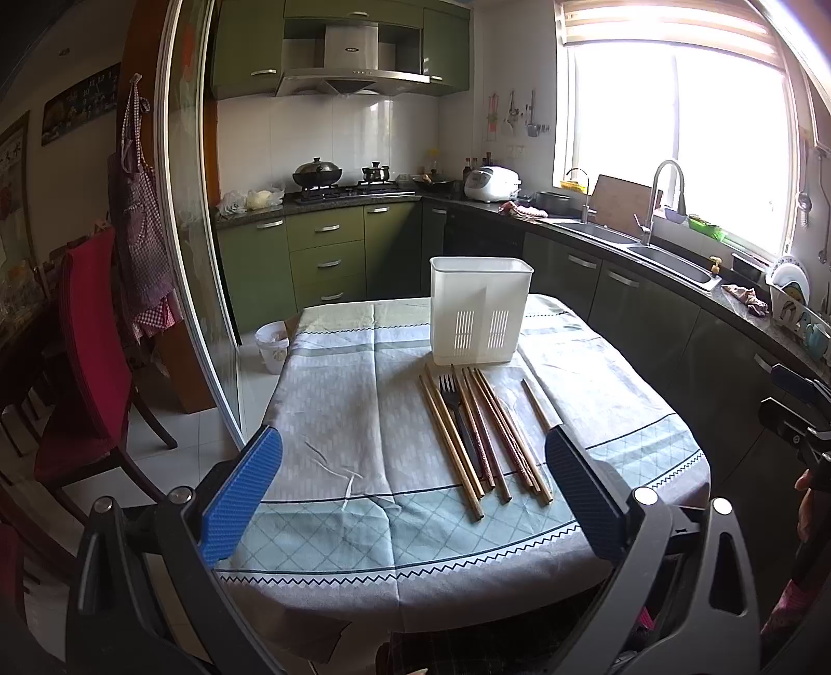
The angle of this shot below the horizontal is 31 deg.
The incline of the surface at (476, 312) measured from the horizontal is 88 deg.
